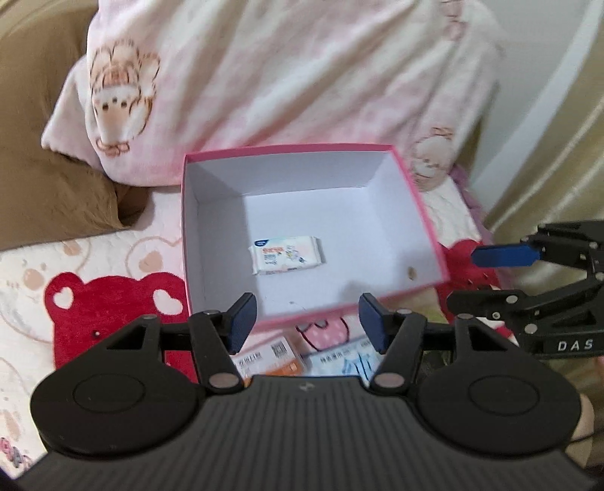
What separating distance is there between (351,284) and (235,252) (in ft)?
0.521

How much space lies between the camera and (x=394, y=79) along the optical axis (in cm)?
31.7

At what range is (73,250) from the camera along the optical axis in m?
0.301

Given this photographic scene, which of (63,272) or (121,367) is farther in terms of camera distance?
(63,272)

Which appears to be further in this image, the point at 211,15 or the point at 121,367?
the point at 211,15

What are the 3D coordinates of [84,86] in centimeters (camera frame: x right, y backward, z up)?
(-24.8, -20.9, 16.8)

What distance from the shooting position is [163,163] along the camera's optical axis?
307mm

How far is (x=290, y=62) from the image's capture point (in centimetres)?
27.7

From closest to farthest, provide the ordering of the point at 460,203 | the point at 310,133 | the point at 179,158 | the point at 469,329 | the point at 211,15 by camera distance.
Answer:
the point at 469,329 < the point at 211,15 < the point at 179,158 < the point at 310,133 < the point at 460,203

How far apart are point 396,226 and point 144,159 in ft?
1.121

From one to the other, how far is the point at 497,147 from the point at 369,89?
70.9 centimetres

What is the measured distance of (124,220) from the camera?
13.43 inches

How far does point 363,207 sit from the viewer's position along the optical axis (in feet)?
1.411

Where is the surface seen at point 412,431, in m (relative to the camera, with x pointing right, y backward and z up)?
(0.021, -0.043, -0.039)

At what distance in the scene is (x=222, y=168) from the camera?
12.97 inches

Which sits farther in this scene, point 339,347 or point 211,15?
point 339,347

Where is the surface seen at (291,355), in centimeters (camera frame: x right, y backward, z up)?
(-1.5, -29.8, -13.4)

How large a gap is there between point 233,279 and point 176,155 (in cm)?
17.0

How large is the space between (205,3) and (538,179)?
0.758 meters

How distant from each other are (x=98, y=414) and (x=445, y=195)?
0.558 m

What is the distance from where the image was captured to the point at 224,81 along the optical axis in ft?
0.885

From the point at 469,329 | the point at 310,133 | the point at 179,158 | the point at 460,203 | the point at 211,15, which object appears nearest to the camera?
the point at 469,329

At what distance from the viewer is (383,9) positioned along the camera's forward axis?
0.807 ft
